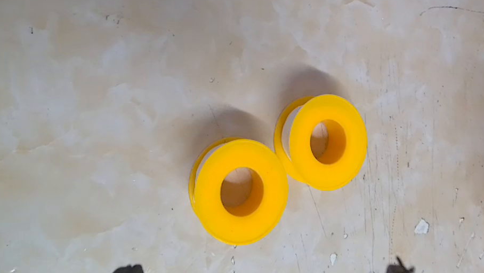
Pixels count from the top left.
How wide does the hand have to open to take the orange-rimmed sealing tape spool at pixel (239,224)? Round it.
0.06 meters.

